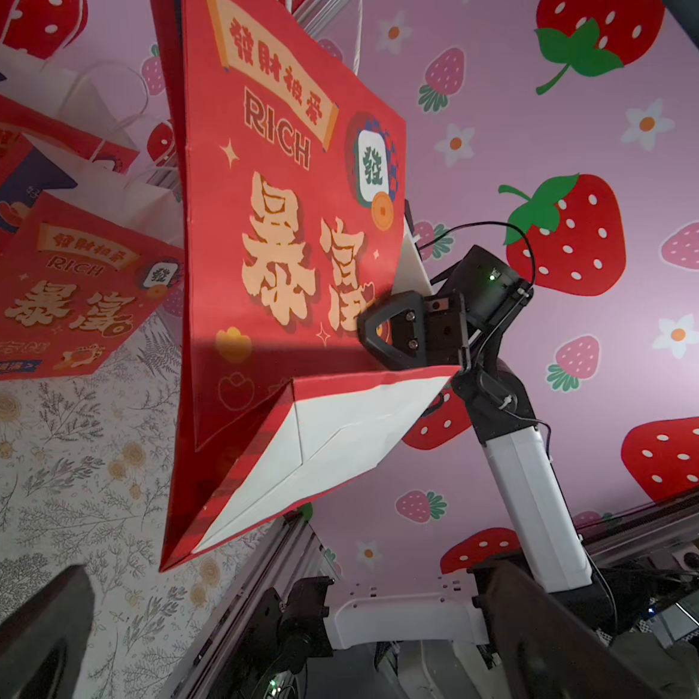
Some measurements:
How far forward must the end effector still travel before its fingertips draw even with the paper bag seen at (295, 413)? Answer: Something like 6.0 cm.
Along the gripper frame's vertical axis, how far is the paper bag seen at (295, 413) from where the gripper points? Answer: Nudge it 0.3 cm up.
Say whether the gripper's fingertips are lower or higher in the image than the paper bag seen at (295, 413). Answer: The gripper's fingertips are lower in the image.
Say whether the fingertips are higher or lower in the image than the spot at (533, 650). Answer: In the image, the fingertips appear higher than the spot at (533, 650).
